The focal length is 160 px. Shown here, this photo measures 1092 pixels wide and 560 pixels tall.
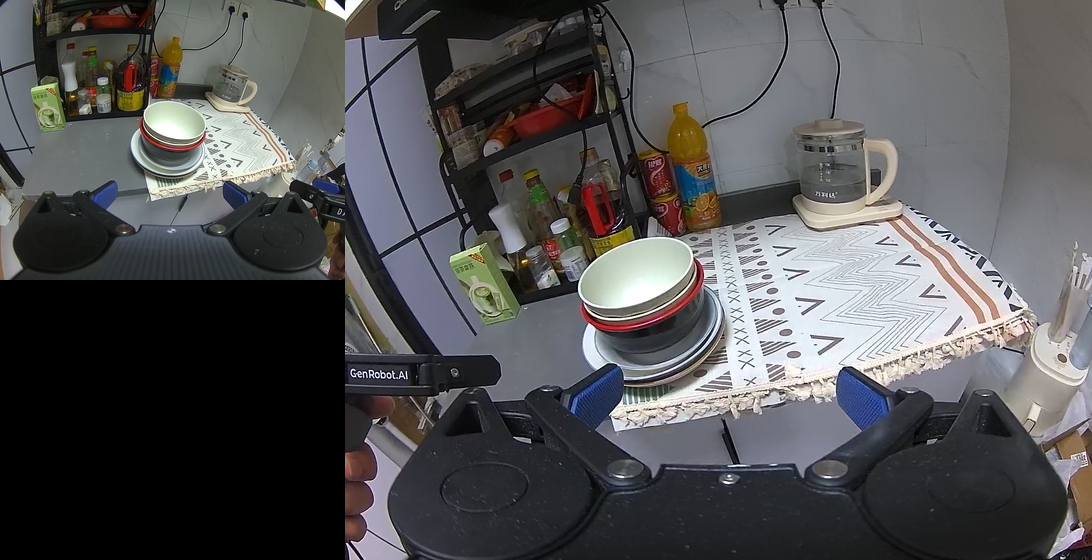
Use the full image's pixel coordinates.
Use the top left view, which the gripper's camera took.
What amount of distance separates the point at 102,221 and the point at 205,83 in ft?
2.73

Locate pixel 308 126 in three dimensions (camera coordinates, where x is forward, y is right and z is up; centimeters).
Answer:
(84.4, 100.4, 13.1)

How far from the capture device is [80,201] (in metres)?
0.08

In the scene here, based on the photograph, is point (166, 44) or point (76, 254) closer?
point (76, 254)

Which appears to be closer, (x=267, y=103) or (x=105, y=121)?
(x=105, y=121)

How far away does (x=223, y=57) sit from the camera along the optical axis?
698mm

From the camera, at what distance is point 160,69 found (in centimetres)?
62.8

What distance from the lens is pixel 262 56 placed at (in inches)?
29.07

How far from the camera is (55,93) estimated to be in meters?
0.37

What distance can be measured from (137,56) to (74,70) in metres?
0.21

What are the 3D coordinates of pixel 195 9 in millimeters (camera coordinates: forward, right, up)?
(492, 105, 569)

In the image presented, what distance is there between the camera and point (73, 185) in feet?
1.09

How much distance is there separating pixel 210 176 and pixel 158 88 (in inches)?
17.35

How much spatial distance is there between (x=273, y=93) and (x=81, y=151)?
123.9 centimetres

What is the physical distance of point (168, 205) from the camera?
0.52m

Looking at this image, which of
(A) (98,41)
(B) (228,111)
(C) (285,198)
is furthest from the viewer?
(B) (228,111)

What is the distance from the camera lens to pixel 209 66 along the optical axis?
72.0 centimetres

